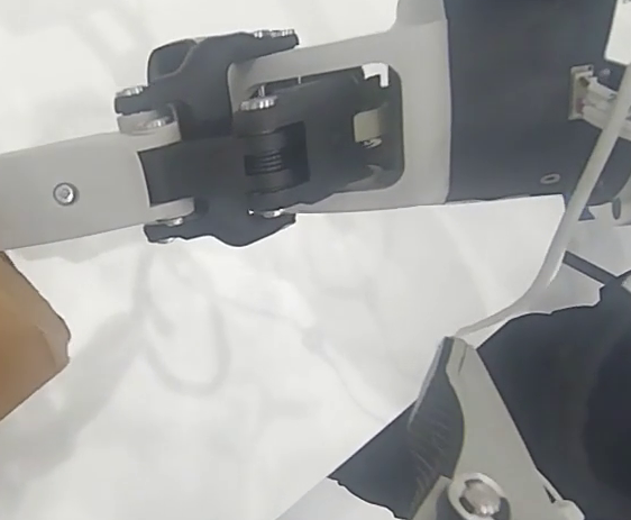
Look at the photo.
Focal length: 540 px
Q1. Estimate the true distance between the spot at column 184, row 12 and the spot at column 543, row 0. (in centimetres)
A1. 18.4

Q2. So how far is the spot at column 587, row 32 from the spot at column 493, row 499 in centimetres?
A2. 9.6

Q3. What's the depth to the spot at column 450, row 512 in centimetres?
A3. 8.4

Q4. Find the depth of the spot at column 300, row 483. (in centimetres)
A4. 29.1

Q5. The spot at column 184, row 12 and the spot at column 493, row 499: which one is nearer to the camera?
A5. spot at column 493, row 499

